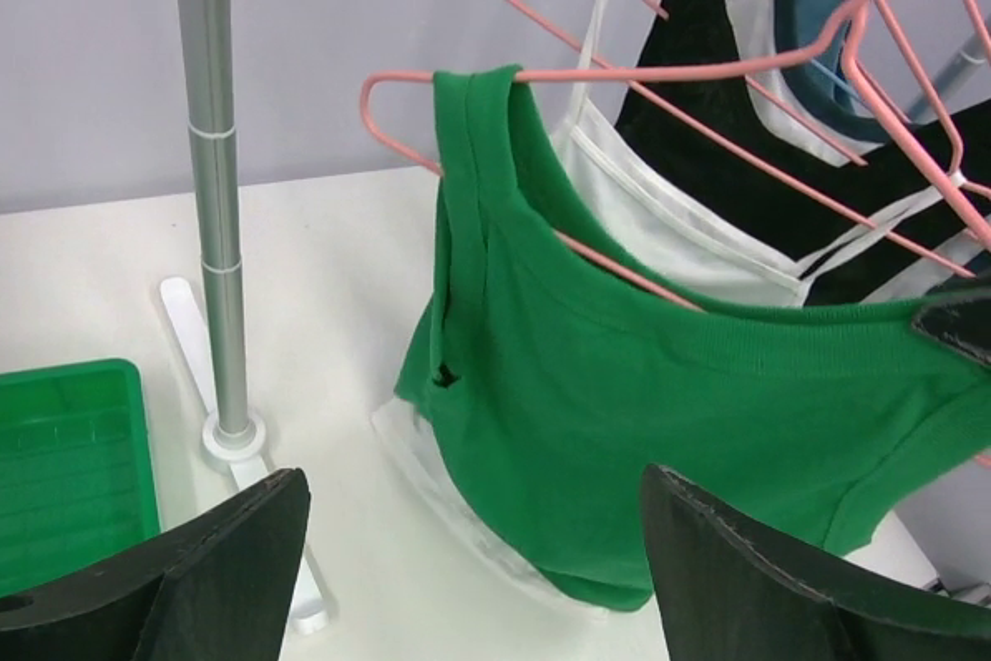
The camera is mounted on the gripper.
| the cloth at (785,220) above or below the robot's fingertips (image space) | above |
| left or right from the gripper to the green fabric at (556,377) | right |
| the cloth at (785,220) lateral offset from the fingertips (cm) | right 22.7 |
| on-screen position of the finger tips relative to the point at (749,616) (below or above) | above |
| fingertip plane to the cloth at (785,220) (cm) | 32.2 |
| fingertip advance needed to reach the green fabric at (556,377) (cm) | 14.6 |
